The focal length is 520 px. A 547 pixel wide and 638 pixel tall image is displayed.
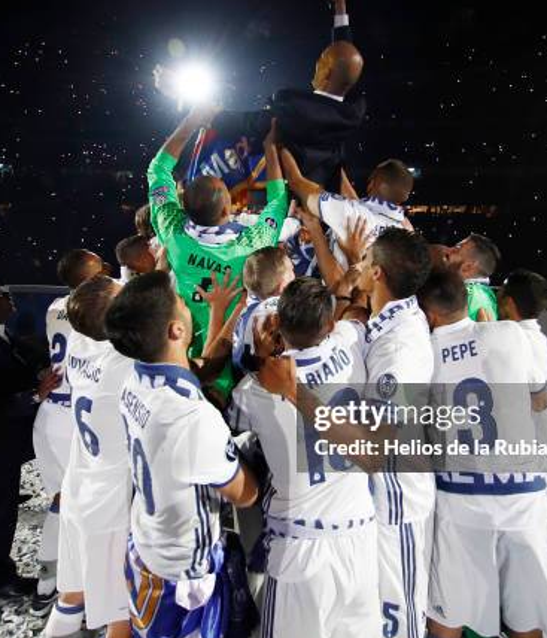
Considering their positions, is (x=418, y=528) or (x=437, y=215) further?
(x=437, y=215)

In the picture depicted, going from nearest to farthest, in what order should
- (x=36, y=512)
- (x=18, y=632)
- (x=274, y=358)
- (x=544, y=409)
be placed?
(x=274, y=358), (x=544, y=409), (x=18, y=632), (x=36, y=512)

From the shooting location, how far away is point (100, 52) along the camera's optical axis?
50.4 feet

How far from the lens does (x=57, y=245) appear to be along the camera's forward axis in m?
16.1

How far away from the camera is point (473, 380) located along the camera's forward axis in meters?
2.32

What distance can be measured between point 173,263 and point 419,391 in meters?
1.36

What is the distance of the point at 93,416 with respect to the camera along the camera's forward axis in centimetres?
230

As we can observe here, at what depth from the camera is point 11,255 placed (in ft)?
52.4

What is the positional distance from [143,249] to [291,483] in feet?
8.33

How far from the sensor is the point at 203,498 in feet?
6.11

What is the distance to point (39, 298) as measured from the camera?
301 inches

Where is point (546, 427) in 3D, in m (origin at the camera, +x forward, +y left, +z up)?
(2.76, -1.44, -0.56)

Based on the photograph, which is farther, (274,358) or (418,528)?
(418,528)

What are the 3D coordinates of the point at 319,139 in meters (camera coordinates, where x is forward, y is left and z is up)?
(2.75, -0.25, 0.98)

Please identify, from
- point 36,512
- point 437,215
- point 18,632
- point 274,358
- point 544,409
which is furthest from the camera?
point 437,215

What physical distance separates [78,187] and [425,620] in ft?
54.9

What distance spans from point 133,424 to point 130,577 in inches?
22.4

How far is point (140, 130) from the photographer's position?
16695mm

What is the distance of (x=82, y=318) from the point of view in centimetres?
241

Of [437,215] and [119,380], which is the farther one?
[437,215]

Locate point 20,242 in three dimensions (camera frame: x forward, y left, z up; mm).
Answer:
(16081, 7887, 2423)

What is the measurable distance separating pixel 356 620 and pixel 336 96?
93.9 inches

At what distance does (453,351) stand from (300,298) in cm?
91
